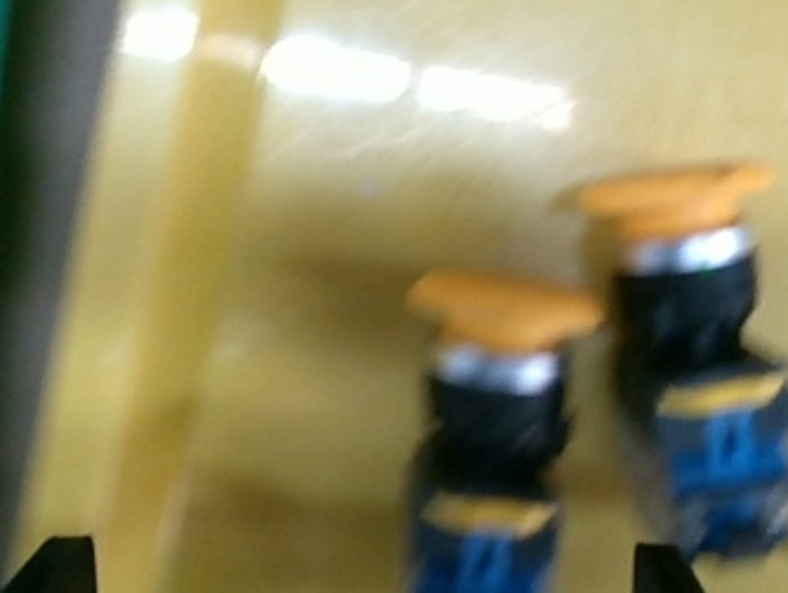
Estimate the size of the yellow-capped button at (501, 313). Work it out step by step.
Physical size ≈ 3.8 cm
Endpoints: (406, 299), (593, 328)
Size in the image = √((593 - 406)² + (328 - 299)²) = 189 px
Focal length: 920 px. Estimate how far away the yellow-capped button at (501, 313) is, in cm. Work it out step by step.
Depth = focal length × physical size / size in the image = 920 × 3.8 / 189 = 18.5 cm
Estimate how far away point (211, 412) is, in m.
0.20
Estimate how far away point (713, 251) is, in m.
0.18
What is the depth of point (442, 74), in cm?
20.0
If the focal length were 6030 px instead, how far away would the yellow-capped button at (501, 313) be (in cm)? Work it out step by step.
Depth = focal length × physical size / size in the image = 6030 × 3.8 / 189 = 121.2 cm
